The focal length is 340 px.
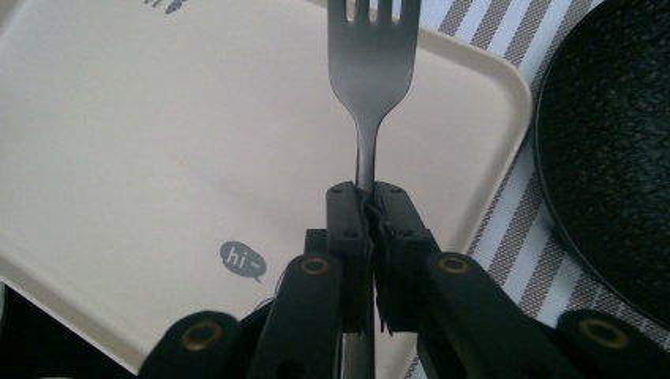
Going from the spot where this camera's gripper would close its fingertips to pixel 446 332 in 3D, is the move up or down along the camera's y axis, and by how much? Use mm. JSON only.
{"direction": "down", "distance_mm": 19}

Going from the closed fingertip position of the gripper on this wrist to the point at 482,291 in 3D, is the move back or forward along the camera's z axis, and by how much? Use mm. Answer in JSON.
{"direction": "back", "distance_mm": 51}

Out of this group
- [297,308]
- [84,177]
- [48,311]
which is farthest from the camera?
[84,177]

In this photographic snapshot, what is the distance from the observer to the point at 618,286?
0.172 meters

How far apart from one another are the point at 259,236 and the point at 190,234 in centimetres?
4.7

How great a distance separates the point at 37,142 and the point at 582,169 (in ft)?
1.180

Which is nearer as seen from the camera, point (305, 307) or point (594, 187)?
point (305, 307)

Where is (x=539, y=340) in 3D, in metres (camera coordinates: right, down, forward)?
(0.030, 0.022, 0.050)

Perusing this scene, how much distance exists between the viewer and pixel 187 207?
0.743 feet

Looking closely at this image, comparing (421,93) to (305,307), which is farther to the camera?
(421,93)

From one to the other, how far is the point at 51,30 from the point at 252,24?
162 millimetres

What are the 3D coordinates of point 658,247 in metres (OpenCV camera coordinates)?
(0.171, 0.031, 0.180)

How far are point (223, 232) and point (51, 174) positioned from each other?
138 millimetres

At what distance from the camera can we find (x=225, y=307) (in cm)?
21.3

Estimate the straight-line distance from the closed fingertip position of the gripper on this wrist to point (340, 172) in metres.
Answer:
0.108

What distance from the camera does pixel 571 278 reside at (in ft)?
0.635

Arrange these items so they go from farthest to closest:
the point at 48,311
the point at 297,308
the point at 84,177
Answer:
the point at 84,177 > the point at 48,311 > the point at 297,308

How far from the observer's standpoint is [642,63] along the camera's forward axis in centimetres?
19.7

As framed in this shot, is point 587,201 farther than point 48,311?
No

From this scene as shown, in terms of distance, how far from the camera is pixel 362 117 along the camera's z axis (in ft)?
0.348

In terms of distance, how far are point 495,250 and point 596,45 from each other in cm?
13.1

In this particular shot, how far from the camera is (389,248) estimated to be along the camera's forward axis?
7.7cm

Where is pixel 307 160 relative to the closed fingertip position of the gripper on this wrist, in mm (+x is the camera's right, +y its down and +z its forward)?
(-26, -25, 110)

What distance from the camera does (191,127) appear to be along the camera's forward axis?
0.774 ft

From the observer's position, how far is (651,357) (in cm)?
5.0

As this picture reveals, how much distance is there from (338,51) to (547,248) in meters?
0.171

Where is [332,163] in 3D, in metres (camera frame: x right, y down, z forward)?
(-0.001, -0.016, 0.220)
